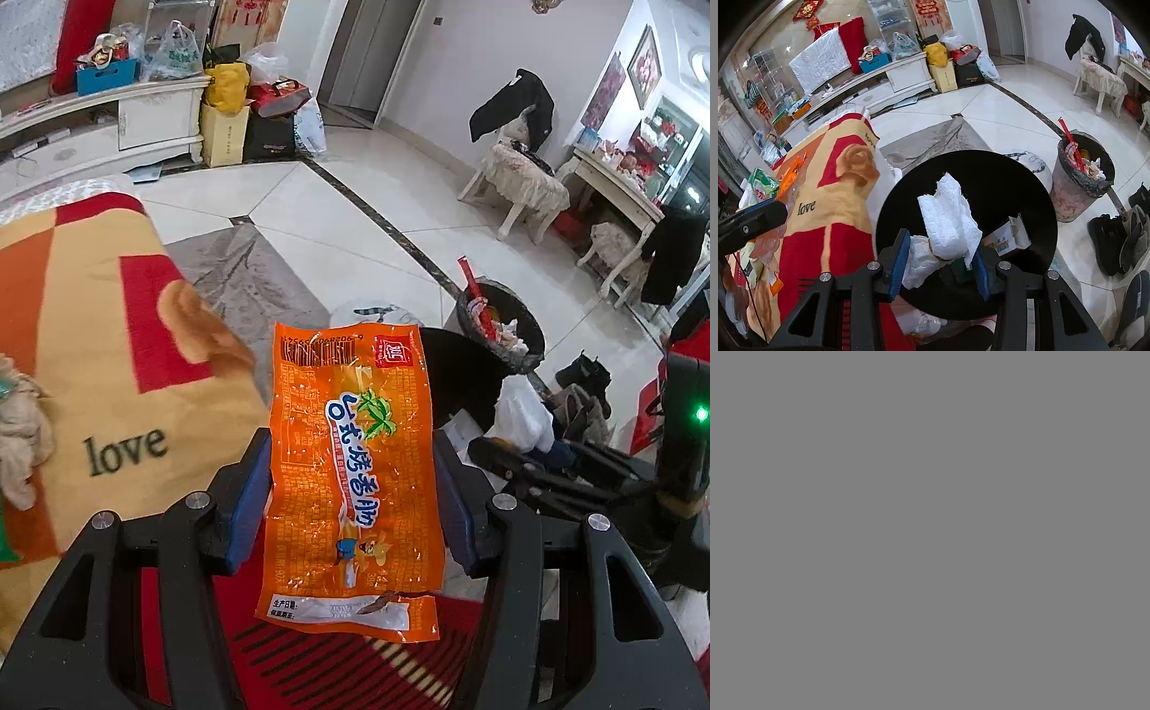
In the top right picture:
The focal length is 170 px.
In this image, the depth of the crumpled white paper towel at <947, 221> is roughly 8.6 cm.
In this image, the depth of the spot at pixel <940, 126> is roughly 111.1 cm.
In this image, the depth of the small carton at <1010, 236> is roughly 23.0 cm.
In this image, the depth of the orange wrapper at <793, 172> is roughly 31.1 cm.
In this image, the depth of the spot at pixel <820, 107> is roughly 138.4 cm.
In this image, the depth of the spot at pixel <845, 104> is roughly 138.6 cm.
